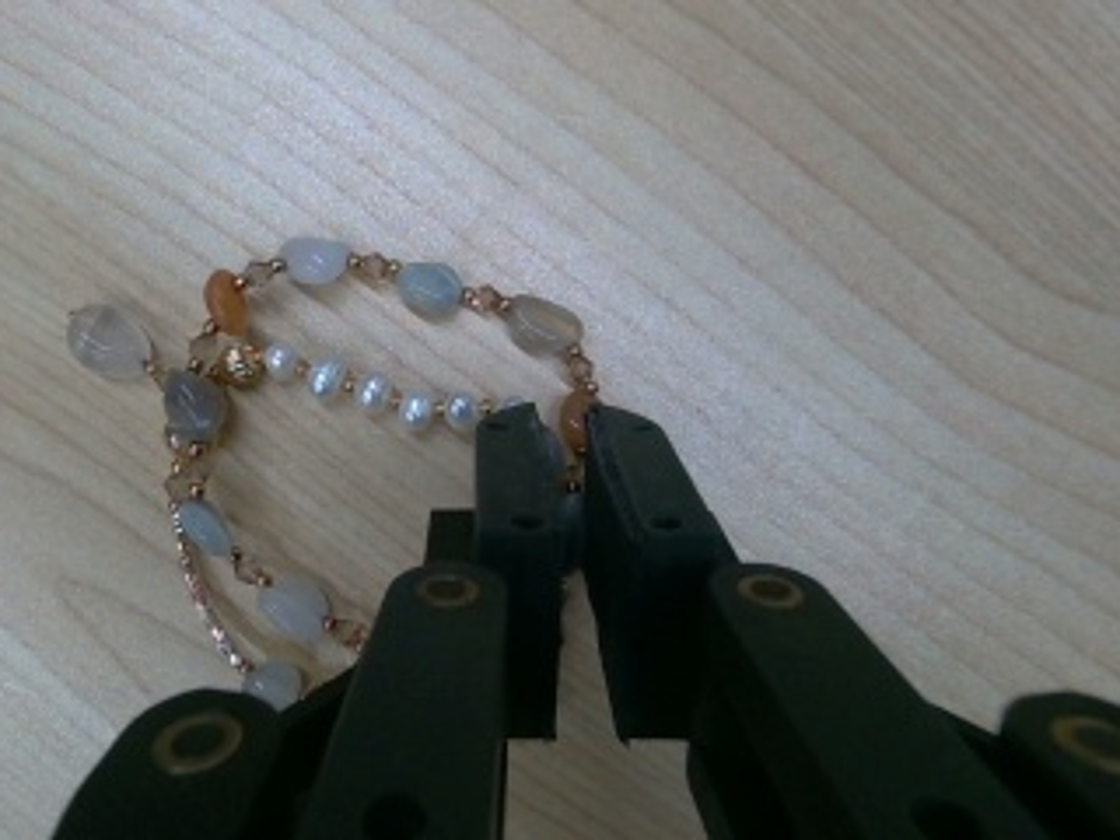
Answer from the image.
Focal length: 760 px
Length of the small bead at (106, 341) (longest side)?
14 mm
